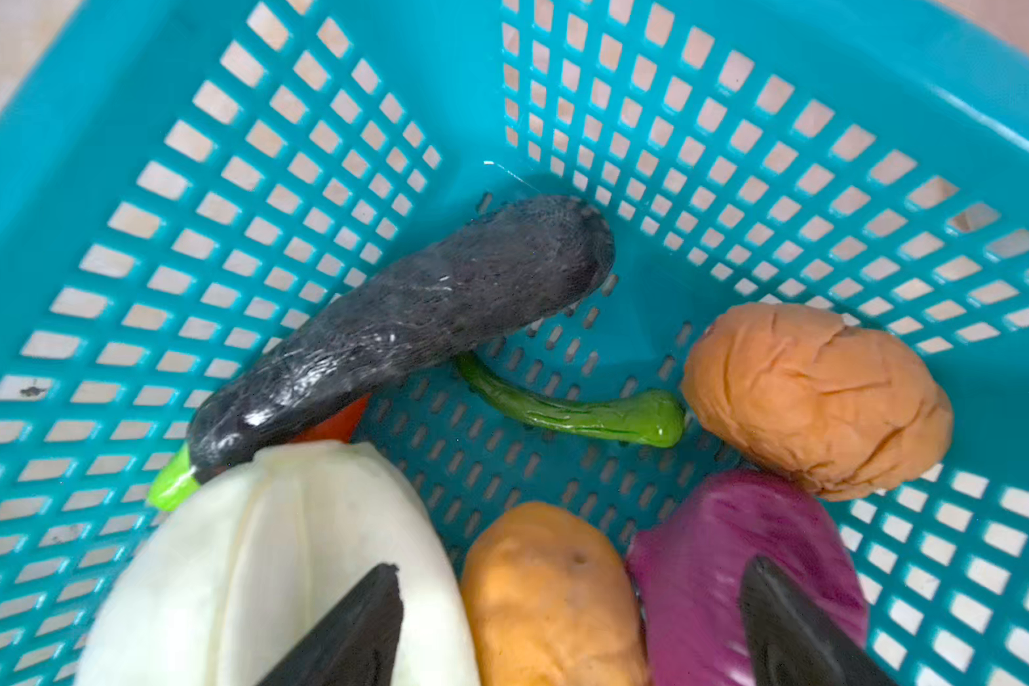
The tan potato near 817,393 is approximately 5 centimetres in width.
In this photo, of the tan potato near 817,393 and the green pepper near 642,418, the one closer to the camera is the tan potato.
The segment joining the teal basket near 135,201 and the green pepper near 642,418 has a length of 15 centimetres.
